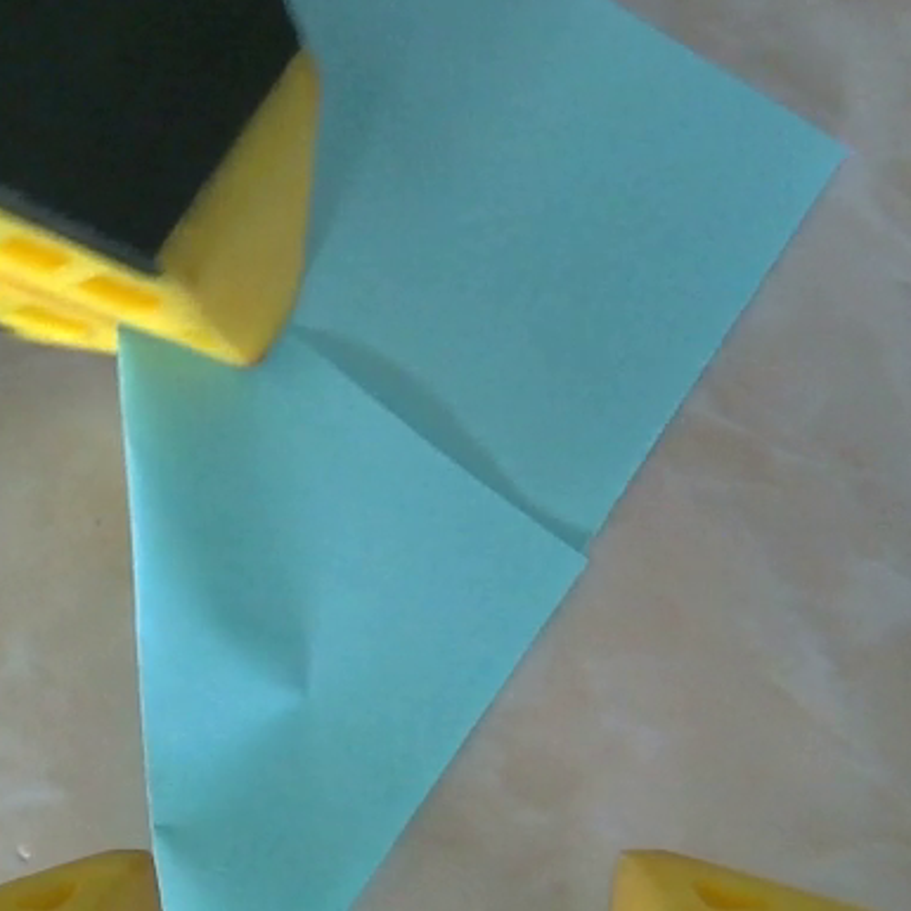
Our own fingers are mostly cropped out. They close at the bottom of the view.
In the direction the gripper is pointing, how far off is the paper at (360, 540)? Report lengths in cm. 6.6 cm
